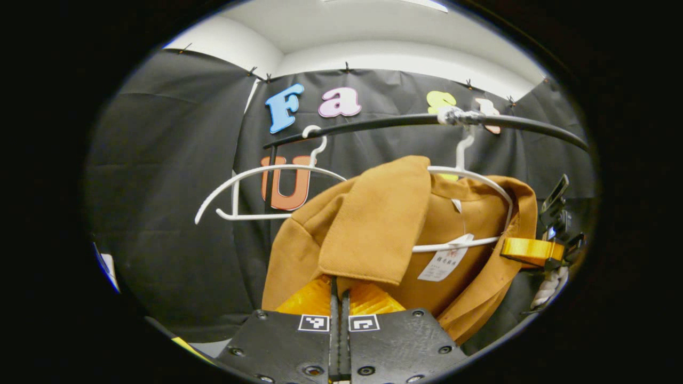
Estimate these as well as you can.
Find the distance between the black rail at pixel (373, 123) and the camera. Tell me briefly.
About 8.5 inches from the camera.

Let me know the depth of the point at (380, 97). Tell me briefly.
28.0 inches, roughly.

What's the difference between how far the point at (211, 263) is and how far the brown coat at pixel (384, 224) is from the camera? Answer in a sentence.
That's about 19.8 inches.

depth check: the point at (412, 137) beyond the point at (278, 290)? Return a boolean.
true

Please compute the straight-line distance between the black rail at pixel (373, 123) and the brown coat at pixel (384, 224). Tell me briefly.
About 6.6 inches, straight-line.

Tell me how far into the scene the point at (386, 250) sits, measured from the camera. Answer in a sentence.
It's roughly 4.1 inches from the lens.

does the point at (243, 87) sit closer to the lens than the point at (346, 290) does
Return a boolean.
false

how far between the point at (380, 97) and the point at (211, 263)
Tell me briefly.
~50.5 inches

